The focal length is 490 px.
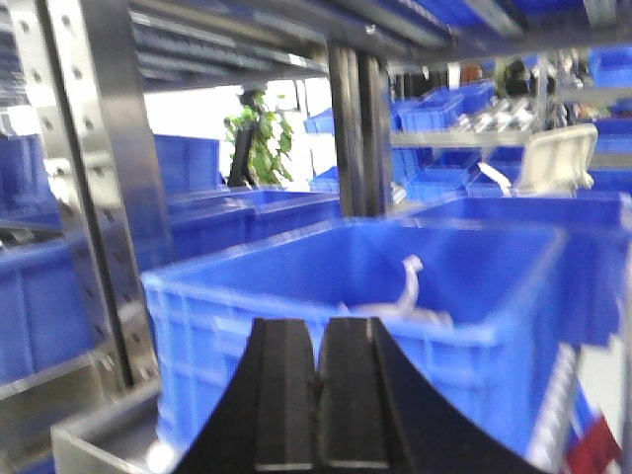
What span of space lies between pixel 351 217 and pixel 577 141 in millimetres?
1718

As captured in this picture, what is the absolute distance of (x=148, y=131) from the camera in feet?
1.731

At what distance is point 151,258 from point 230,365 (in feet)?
0.638

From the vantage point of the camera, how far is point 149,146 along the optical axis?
530 millimetres

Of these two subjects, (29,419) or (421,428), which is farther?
(29,419)

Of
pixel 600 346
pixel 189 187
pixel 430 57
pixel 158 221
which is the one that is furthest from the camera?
pixel 189 187

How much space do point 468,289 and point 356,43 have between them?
1.633 feet

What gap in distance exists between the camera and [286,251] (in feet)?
2.075

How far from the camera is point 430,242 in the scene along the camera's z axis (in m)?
0.718

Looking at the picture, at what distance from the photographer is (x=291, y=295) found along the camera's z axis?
2.120 ft

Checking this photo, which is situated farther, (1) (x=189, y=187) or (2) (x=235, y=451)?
(1) (x=189, y=187)

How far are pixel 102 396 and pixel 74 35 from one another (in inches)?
16.65

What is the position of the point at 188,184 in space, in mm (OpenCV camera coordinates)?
(-354, -106, 1384)

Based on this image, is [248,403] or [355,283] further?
[355,283]

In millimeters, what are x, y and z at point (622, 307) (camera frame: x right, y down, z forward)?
(414, 115, 655)

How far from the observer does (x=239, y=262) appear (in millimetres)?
553

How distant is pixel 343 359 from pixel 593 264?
0.644 meters

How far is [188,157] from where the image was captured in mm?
1379

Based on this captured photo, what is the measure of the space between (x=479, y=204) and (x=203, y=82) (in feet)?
2.588

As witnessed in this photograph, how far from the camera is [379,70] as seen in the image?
3.341 ft

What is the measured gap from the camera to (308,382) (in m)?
0.096

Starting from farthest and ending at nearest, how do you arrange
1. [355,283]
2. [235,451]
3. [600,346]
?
[355,283]
[600,346]
[235,451]

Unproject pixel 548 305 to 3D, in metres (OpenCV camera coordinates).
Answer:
(0.240, 0.086, 0.499)
